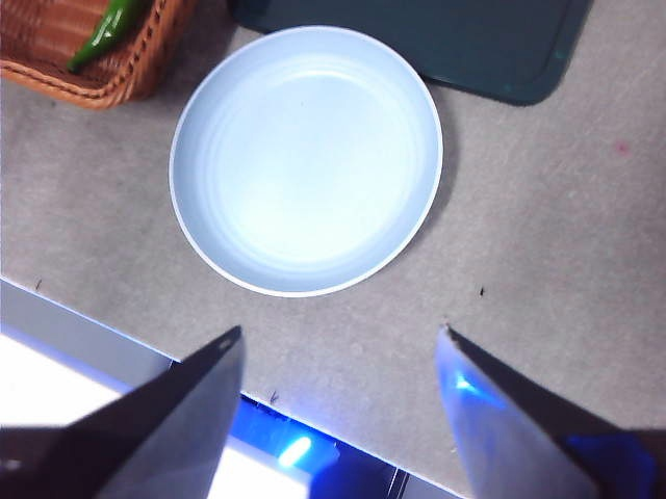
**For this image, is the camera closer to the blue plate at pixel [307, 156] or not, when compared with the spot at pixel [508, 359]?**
no

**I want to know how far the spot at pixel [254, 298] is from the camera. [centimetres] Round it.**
Approximately 35 cm.

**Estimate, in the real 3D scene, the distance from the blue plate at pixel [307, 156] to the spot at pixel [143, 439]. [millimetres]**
Looks like 299 mm.

